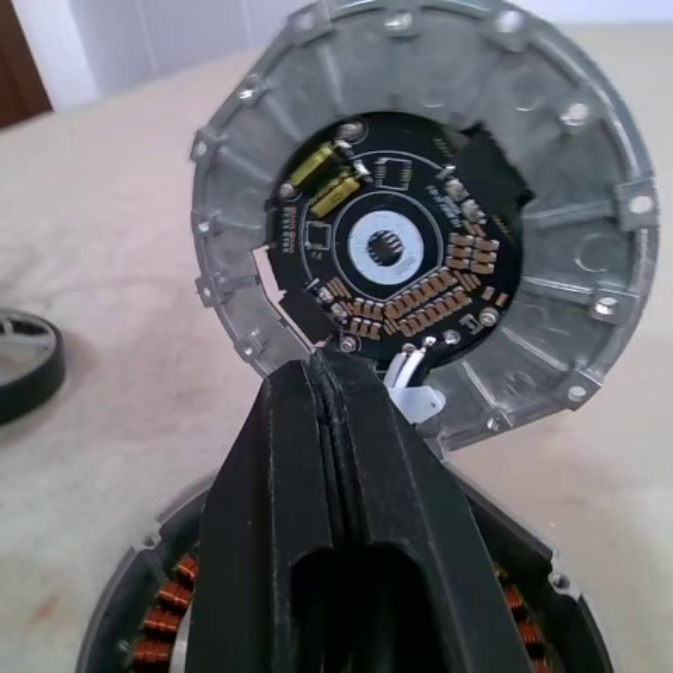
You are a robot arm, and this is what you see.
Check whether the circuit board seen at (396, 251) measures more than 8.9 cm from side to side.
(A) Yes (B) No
(B)
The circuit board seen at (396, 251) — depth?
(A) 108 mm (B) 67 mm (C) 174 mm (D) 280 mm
(A)
